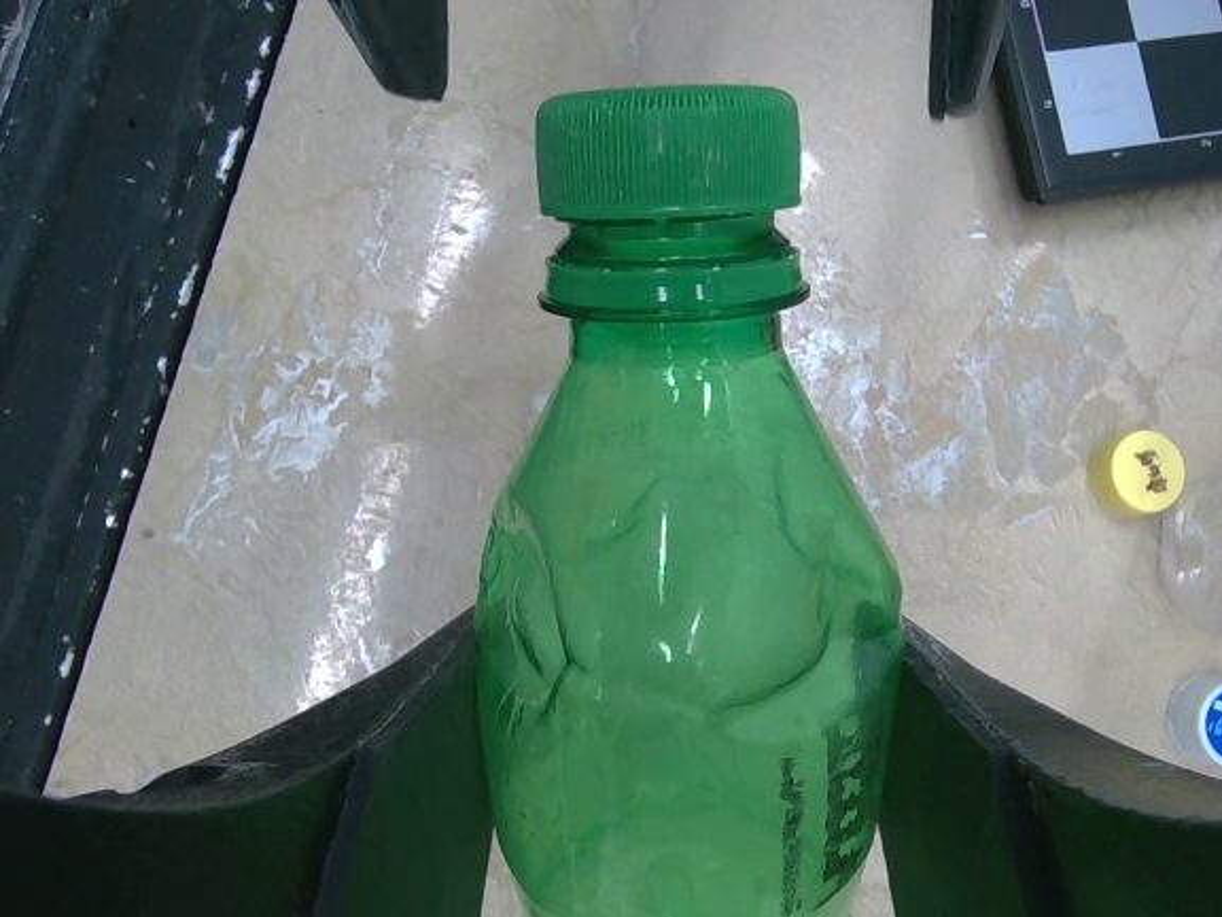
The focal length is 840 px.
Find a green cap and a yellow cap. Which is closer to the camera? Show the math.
Green cap: at (694, 149), depth ≈ 8.3 cm
Yellow cap: at (1138, 476), depth ≈ 28.4 cm
Depths: 8.3 < 28.4
Closer to the camera: green cap
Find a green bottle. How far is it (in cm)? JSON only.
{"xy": [690, 599], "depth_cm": 9.4}
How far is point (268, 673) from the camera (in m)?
0.25
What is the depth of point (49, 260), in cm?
24.1
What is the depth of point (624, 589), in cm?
9.4
